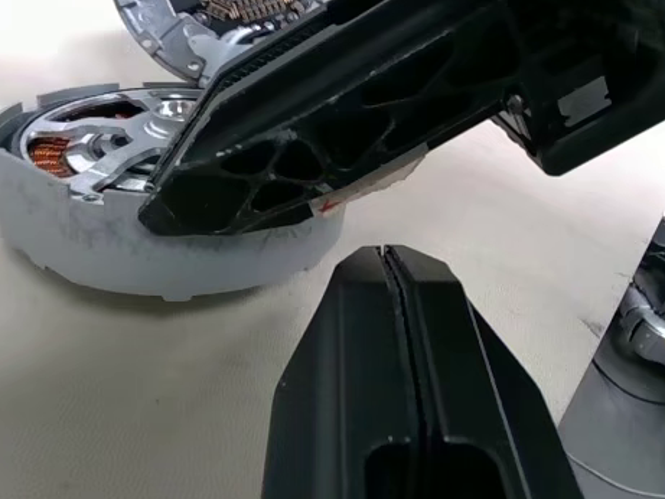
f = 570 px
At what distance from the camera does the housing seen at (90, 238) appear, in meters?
About 0.123 meters
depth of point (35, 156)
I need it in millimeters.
About 136 millimeters
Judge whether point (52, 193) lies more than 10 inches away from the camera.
Nope
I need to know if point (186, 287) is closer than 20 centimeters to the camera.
Yep
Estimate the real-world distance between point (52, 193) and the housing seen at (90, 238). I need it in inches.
About 0.5 inches
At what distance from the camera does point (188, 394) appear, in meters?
About 0.131 meters
